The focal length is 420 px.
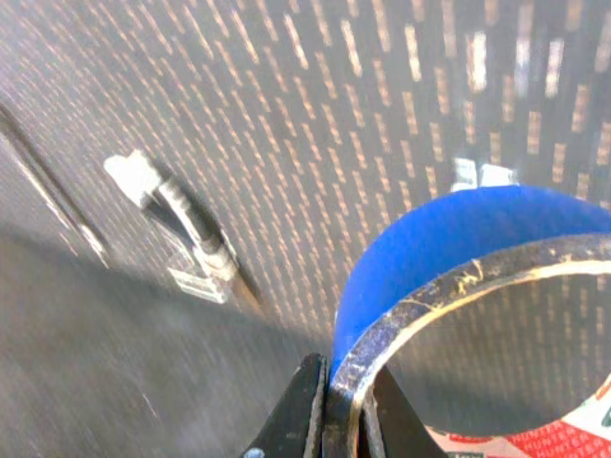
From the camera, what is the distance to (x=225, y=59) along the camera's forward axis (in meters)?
0.187

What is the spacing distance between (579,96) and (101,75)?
0.227 metres

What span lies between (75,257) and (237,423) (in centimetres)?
24.0

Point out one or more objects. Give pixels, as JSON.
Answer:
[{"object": "blue tape roll", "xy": [484, 248]}]

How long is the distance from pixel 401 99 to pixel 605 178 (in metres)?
0.088

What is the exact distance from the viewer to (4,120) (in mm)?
319

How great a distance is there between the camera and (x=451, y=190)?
19.5cm

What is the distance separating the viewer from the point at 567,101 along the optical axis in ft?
0.459

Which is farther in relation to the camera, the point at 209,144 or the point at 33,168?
the point at 33,168

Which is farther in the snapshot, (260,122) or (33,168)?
(33,168)

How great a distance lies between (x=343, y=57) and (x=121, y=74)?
12.6 cm

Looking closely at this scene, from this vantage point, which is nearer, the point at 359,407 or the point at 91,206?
the point at 359,407

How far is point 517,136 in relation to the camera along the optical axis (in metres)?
0.159

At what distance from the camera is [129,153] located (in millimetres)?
287

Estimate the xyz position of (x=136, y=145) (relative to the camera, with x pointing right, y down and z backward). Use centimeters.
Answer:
(-10.7, -5.3, -27.6)

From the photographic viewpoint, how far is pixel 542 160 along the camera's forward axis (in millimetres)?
163

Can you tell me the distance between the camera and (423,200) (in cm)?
21.0

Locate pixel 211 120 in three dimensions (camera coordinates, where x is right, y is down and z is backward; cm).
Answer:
(-4.9, -5.7, -22.5)
